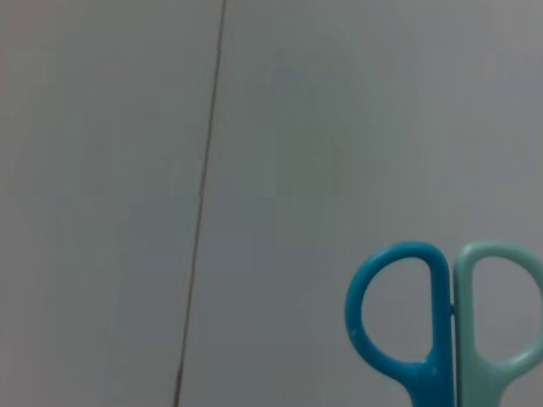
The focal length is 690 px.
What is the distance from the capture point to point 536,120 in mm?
364

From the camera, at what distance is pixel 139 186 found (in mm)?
569

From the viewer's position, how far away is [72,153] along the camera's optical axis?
63.8 centimetres

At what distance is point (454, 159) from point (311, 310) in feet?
0.427

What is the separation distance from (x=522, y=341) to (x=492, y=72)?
0.145 m

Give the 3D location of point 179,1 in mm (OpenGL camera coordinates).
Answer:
(-76, 167, -573)

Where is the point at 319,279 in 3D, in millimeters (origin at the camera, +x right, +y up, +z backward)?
(30, -48, -438)

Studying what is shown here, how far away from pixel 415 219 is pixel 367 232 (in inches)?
1.31

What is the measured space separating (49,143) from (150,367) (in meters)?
0.256

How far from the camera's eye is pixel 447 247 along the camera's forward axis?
0.385 m

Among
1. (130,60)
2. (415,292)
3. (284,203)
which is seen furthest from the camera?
(130,60)

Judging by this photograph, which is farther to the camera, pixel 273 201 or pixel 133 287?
pixel 133 287

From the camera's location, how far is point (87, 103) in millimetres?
635

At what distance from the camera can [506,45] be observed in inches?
15.00

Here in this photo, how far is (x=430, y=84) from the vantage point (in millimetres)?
407

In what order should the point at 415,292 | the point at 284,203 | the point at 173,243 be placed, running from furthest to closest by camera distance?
the point at 173,243 > the point at 284,203 > the point at 415,292

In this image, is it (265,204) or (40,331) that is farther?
(40,331)

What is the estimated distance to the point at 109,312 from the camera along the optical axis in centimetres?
56.9

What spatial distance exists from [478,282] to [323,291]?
0.102 meters

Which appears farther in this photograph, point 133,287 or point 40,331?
point 40,331

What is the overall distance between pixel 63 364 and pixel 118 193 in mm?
152

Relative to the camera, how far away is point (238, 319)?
0.477 metres

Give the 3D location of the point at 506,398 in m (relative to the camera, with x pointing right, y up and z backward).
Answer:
(0.119, -0.098, -0.354)
